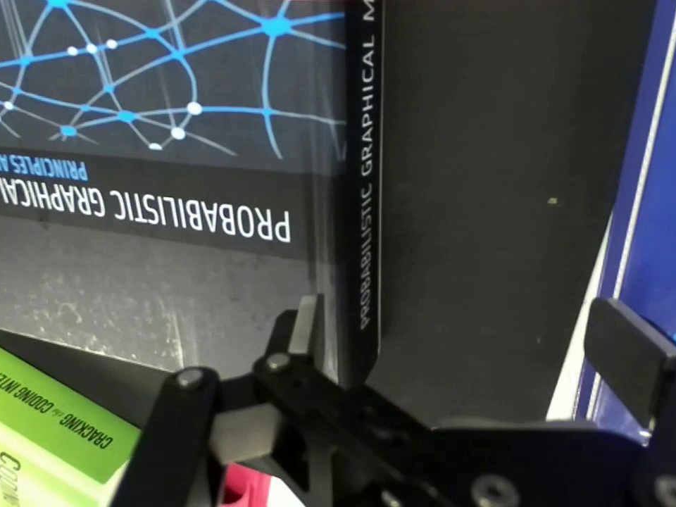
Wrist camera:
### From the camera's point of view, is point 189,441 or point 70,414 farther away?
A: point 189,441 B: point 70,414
B: point 70,414

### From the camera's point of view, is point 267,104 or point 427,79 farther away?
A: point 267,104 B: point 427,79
B: point 427,79

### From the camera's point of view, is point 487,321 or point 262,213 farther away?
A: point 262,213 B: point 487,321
B: point 487,321

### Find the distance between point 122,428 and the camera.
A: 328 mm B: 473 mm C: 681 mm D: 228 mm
A: 328 mm

